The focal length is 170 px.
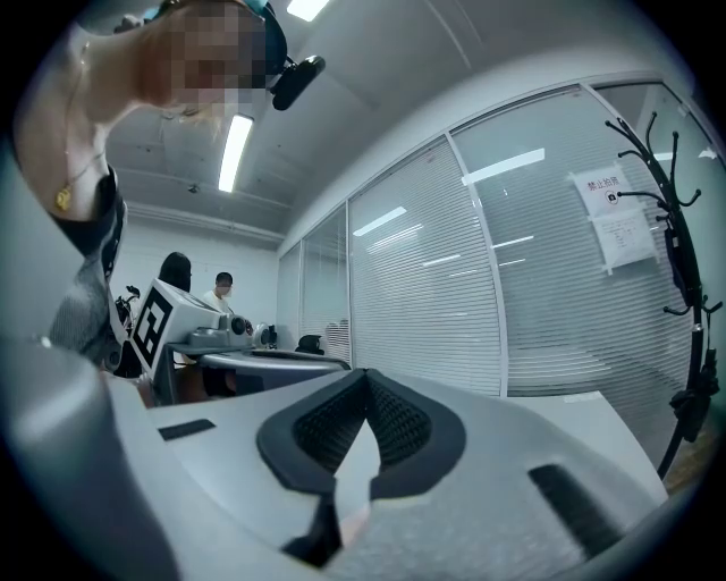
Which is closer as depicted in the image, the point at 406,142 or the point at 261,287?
the point at 406,142

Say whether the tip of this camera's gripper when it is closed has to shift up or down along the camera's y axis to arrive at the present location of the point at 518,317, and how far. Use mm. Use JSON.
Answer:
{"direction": "down", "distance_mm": 92}

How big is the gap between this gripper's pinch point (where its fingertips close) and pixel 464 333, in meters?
0.854

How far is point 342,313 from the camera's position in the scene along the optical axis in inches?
58.26

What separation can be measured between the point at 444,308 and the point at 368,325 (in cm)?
58.4

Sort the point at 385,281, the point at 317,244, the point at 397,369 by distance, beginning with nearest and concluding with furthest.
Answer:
the point at 397,369
the point at 385,281
the point at 317,244

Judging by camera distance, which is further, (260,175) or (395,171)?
(260,175)

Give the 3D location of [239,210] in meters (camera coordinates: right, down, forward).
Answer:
(-2.285, -1.344, 2.534)

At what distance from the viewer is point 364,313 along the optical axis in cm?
128.7

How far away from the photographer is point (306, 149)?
200.5 centimetres

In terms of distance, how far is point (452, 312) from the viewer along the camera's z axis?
831mm

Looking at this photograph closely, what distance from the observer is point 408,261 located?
1.055 metres

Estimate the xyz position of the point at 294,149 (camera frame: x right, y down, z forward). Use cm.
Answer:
(-103.3, -195.6, 197.1)

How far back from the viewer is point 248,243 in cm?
274.1

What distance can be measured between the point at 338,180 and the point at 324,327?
5.280ft

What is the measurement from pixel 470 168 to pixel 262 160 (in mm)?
2824

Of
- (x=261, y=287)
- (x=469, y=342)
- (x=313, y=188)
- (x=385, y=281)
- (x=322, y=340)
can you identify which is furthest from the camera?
(x=261, y=287)

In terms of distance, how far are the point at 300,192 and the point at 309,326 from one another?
7.401 feet

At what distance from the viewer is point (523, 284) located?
1.956ft

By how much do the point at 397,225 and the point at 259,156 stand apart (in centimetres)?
251.9

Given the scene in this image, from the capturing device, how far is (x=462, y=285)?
806 mm

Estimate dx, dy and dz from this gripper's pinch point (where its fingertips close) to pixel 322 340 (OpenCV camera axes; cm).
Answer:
(-43.3, 52.4, 155.5)

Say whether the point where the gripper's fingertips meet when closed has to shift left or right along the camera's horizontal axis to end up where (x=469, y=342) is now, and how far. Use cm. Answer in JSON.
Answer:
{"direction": "right", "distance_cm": 51.8}

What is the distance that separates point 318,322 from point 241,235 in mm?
2375

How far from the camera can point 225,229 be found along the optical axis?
2.221m

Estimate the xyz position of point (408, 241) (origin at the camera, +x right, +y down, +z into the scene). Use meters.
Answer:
(0.279, -0.281, 1.067)

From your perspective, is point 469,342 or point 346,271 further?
point 346,271
